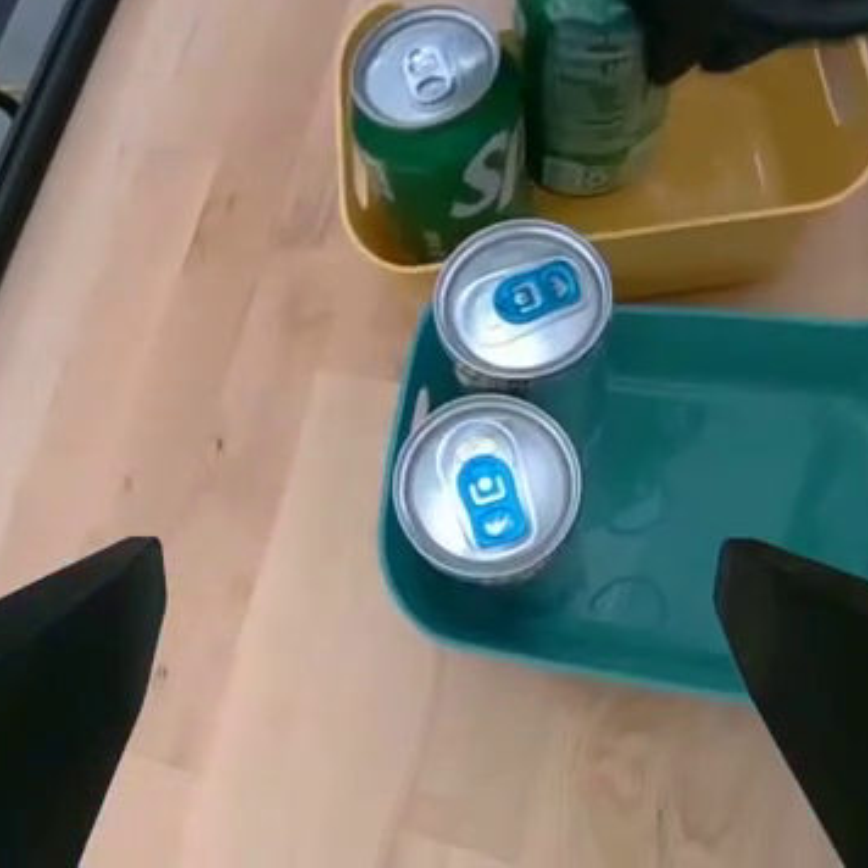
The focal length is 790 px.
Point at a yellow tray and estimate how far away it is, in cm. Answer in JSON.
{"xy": [776, 128], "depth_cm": 37.2}
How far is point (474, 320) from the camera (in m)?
0.24
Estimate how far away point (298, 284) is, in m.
0.42
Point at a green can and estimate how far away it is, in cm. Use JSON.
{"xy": [435, 74], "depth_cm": 28.4}
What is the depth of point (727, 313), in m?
0.31
